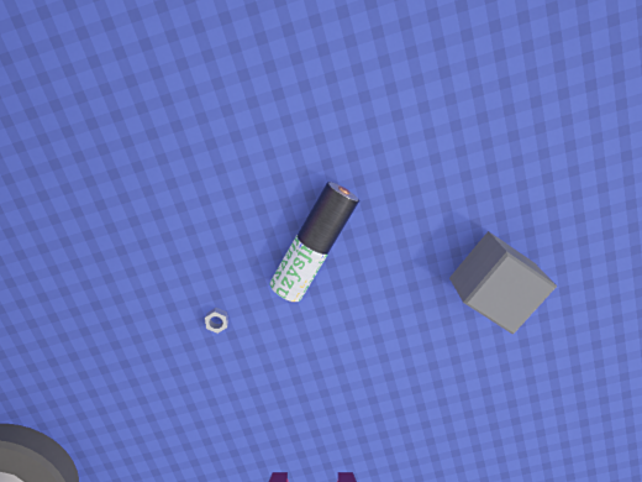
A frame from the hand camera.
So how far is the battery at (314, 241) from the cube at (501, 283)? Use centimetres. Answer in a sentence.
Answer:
The Euclidean distance from the battery at (314, 241) to the cube at (501, 283) measures 10.5 cm.
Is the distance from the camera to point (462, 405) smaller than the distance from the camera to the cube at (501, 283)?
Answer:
No.
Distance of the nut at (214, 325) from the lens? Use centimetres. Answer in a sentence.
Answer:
From the viewpoint of this photo, the nut at (214, 325) is 35.7 cm away.
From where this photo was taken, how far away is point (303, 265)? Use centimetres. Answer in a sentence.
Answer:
Point (303, 265) is at a depth of 32.5 cm.
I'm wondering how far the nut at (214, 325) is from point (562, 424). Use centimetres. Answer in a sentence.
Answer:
From point (562, 424) to the nut at (214, 325) it is 24.4 cm.
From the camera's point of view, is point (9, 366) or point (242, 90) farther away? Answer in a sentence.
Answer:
Between point (242, 90) and point (9, 366), the greater distance from the camera belongs to point (9, 366).
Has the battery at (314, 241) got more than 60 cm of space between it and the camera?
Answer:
No.
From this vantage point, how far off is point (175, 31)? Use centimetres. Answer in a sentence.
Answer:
Point (175, 31) has a depth from the camera of 30.0 cm.
